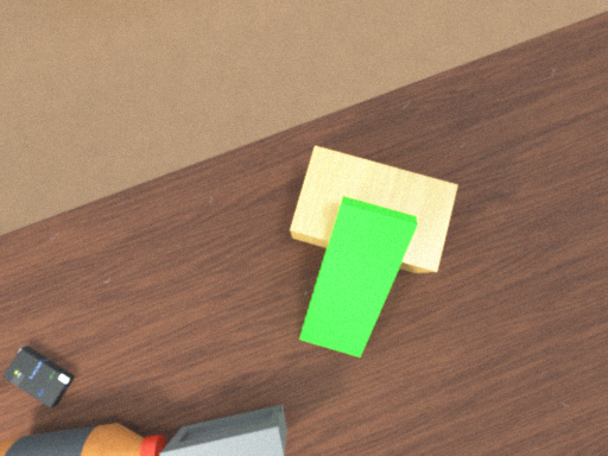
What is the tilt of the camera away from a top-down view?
8 deg

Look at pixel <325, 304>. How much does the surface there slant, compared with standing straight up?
52 deg

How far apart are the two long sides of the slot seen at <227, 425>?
3 centimetres

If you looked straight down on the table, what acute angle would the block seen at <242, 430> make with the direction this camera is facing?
79 deg

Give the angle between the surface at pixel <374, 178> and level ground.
0 deg

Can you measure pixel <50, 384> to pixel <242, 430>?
20 centimetres

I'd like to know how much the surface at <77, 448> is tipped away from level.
46 deg

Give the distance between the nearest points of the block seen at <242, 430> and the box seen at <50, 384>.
12 centimetres

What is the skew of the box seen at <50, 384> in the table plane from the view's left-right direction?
30 deg

